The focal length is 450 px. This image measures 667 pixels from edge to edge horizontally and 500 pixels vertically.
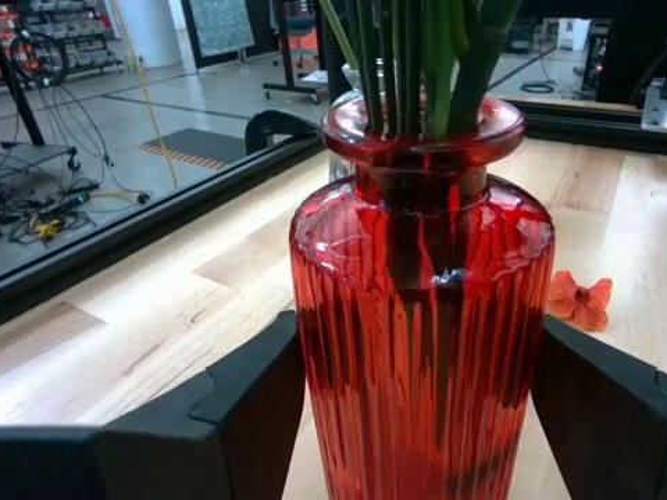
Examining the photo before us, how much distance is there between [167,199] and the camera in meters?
0.34

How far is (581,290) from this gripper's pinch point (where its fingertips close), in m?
0.15

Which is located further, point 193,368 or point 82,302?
point 82,302

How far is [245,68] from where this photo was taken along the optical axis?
5.35 metres

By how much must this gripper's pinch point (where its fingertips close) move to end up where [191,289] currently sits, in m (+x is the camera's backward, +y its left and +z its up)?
(-0.163, 0.103, -0.003)

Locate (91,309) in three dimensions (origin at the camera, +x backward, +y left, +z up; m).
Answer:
(-0.263, 0.134, -0.033)

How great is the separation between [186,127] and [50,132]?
0.92m

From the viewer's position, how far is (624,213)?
0.997 ft

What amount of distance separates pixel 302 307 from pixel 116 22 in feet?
20.12

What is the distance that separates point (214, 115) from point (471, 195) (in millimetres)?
4006

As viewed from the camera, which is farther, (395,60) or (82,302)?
(82,302)

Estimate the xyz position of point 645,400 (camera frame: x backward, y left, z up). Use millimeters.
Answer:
(-60, -45, -22)

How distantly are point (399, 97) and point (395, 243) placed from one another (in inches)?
0.92

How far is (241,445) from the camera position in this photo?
2.68 inches

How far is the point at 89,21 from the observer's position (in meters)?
5.21

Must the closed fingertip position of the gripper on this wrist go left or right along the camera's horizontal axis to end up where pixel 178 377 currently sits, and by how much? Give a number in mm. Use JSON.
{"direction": "left", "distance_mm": 91}

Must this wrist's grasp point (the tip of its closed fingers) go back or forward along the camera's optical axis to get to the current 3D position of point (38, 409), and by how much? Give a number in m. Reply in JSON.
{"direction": "forward", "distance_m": 0.096}

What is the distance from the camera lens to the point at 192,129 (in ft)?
11.63

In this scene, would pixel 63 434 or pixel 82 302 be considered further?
pixel 82 302

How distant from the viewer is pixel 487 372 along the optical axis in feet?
0.26

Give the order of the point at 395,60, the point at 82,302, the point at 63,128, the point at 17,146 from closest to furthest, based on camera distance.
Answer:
the point at 395,60, the point at 82,302, the point at 17,146, the point at 63,128

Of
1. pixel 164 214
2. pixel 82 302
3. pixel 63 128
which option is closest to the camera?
pixel 82 302

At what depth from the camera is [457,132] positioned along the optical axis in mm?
71

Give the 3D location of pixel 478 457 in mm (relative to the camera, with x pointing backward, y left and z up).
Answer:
(-89, -30, -43)

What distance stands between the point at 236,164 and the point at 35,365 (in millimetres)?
217

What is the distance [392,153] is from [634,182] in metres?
0.36

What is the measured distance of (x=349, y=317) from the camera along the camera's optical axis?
78 millimetres
